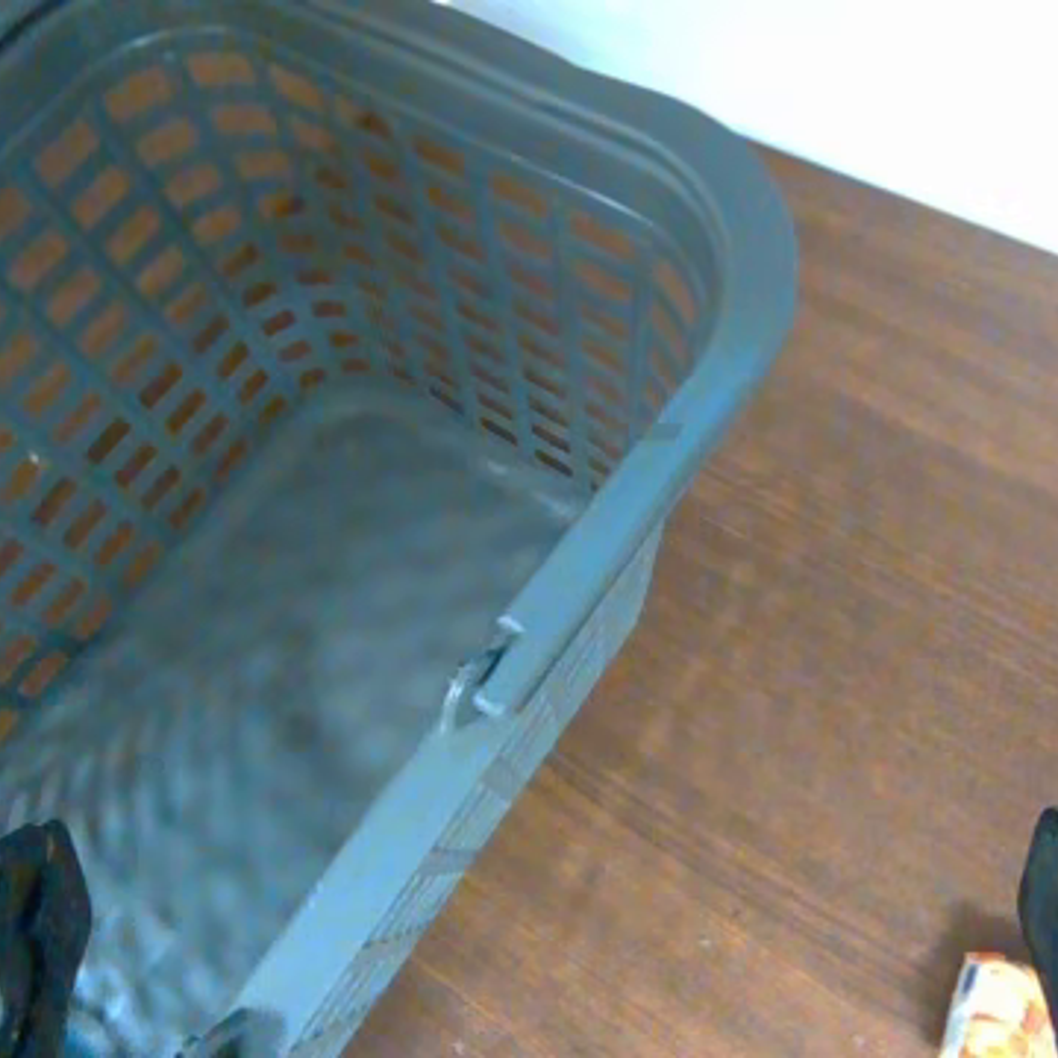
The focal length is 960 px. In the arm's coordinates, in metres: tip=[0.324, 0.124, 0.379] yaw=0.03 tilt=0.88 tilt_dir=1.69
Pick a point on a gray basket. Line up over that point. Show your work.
Gray basket: pixel (177, 436)
Where the gripper would land: (650, 939)
Offset right in the picture ≈ -0.228 m
Offset up in the picture ≈ 0.231 m
Picture right, in the arm's axes = (cos(yaw), sin(yaw)) = (cos(0.03), sin(0.03)) = (1.000, 0.030)
Picture up, in the arm's axes = (-sin(yaw), cos(yaw)) = (-0.030, 1.000)
Move = offset right × picture right + offset up × picture up = -0.228 × (1.000, 0.030) + 0.231 × (-0.030, 1.000) = (-0.235, 0.224) m
Goal = tip + move = (0.324, 0.124) + (-0.235, 0.224) = (0.089, 0.348) m
Length of the move = √((-0.235)² + 0.224²) = 0.325 m
Lined up before moving (within 0.02 m)? 0.325 ≥ 0.02, so no
